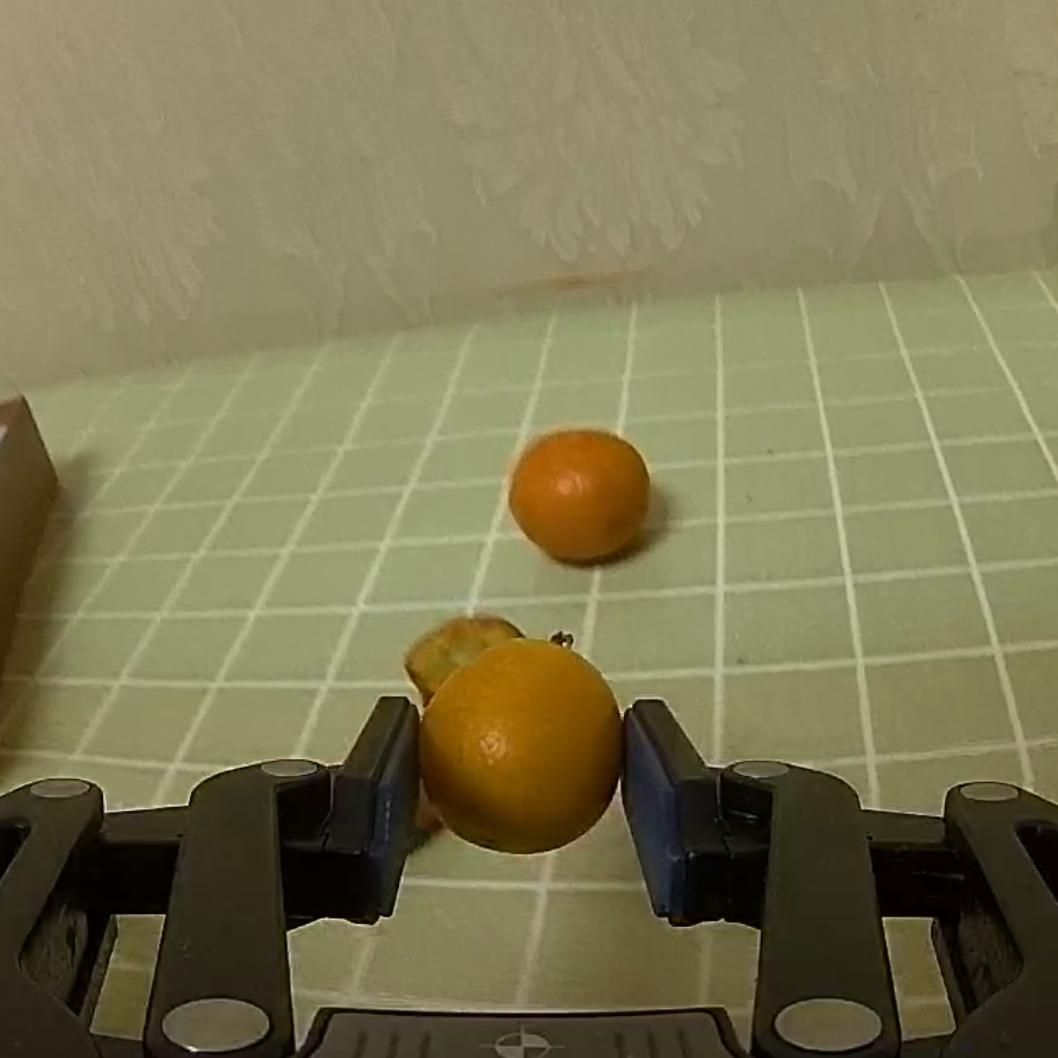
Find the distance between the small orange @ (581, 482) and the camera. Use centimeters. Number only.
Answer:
30.9
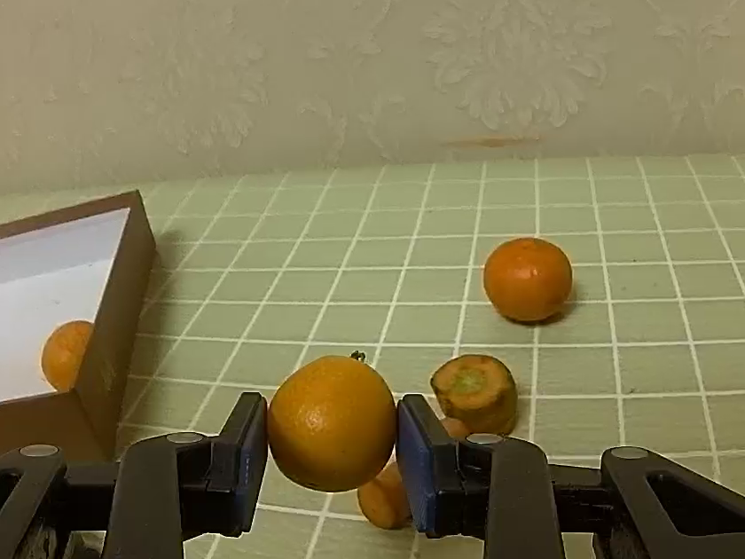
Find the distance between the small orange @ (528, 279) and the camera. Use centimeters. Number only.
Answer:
29.9
